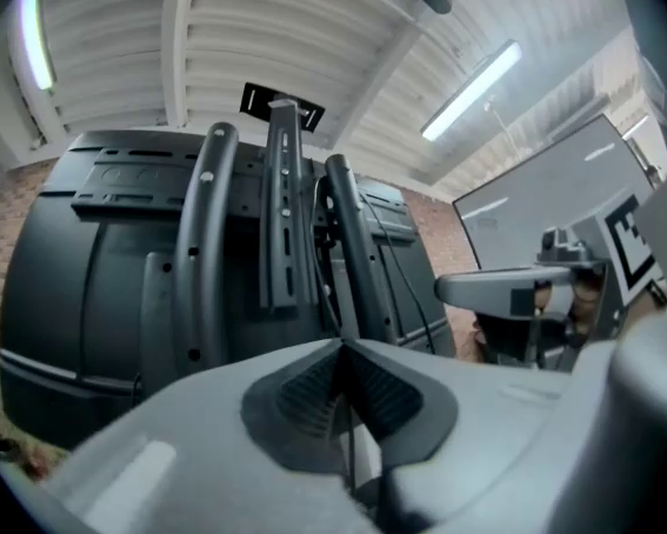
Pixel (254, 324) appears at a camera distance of 23.2 cm.
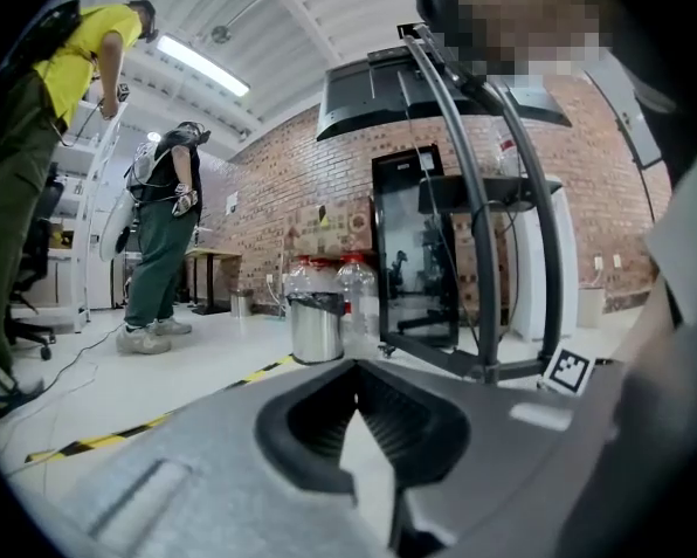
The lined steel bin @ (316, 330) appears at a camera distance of 64.9 cm.
